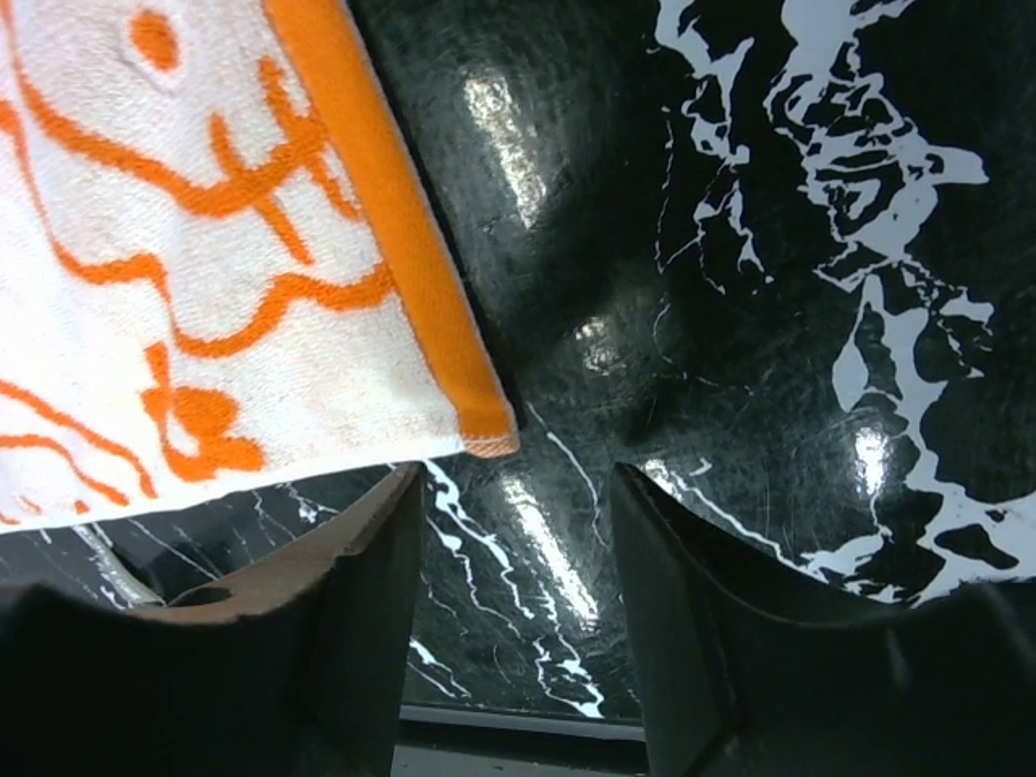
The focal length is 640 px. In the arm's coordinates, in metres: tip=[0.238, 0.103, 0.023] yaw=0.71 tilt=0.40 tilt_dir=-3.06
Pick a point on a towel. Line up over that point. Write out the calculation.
Towel: at (235, 314)
Going straight down, the gripper lands at: (537, 437)
Error right in the picture ~ -0.078 m
Error up in the picture ~ 0.026 m
Picture right, in the arm's axes = (cos(yaw), sin(yaw)) = (cos(0.71), sin(0.71)) = (0.758, 0.652)
Picture up, in the arm's axes = (-sin(yaw), cos(yaw)) = (-0.652, 0.758)
Move = error right * picture right + error up * picture up = -0.078 * (0.758, 0.652) + 0.026 * (-0.652, 0.758) = (-0.076, -0.031) m
Target = tip + move = (0.238, 0.103) + (-0.076, -0.031) = (0.162, 0.072) m
Distance to move = sqrt((-0.076)**2 + (-0.031)**2) = 0.082 m
Lined up already (within 0.02 m)? 0.082 >= 0.02, so no
